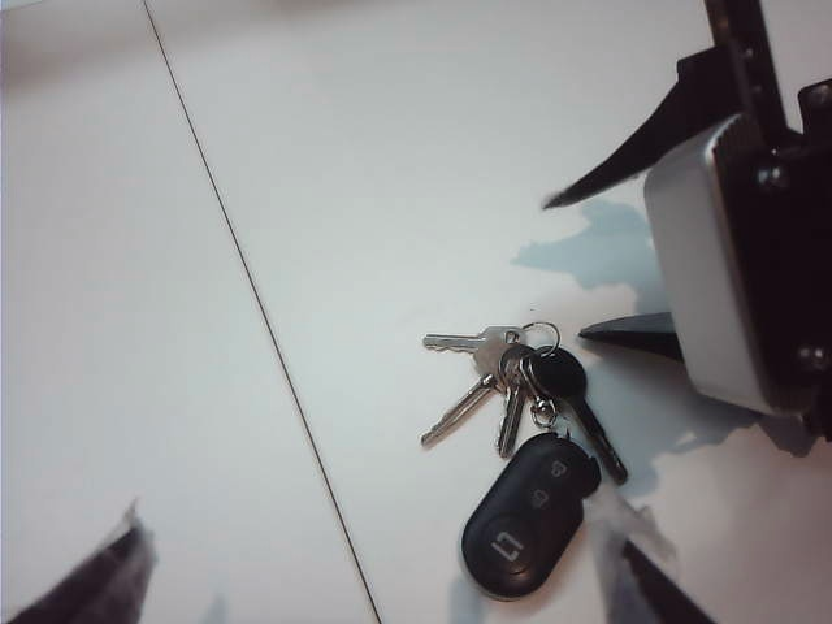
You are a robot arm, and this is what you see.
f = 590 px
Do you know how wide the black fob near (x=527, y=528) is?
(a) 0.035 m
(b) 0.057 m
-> (a)
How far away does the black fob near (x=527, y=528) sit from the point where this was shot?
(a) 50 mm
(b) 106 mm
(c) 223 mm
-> (c)
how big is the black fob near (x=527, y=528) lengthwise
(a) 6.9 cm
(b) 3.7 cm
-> (a)
